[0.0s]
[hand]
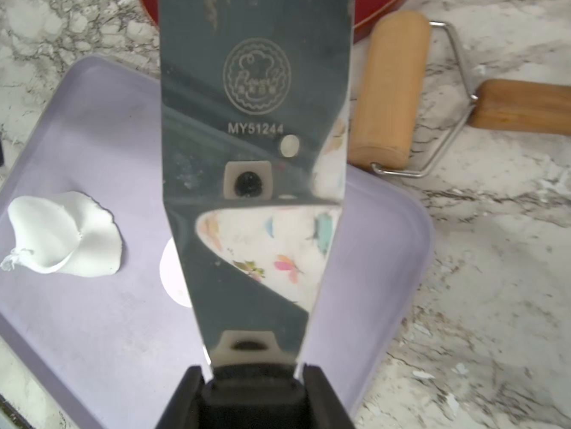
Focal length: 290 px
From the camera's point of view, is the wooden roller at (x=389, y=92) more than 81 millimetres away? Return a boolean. True
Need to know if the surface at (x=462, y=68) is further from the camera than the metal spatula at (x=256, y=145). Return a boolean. True
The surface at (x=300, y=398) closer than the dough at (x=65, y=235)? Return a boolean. True
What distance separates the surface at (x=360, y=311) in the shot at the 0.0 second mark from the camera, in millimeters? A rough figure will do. 205 millimetres.
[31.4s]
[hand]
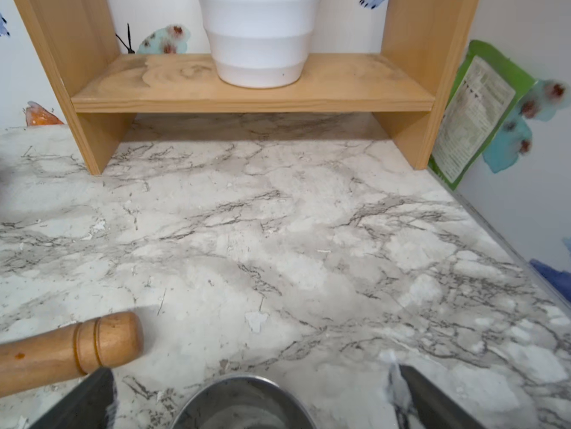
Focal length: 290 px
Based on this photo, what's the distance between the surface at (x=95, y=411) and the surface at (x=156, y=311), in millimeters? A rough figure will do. 117 millimetres.
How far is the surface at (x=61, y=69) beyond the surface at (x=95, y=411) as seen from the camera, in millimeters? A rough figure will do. 159 millimetres.
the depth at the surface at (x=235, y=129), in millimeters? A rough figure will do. 391 millimetres.
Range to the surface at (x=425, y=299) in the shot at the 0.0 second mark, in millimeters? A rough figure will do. 203 millimetres.
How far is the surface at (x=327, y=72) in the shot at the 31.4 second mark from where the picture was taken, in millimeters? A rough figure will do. 333 millimetres.
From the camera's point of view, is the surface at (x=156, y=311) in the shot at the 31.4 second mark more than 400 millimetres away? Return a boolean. False
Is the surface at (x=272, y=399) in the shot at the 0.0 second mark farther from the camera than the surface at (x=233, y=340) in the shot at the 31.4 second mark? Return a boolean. False
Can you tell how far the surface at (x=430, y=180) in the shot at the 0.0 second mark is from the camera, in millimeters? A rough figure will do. 220 millimetres.
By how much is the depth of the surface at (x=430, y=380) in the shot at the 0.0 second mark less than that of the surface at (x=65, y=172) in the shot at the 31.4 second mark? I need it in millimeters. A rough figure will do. 99 millimetres.
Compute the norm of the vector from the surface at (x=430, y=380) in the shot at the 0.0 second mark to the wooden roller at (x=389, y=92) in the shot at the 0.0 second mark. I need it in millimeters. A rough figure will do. 172 millimetres.
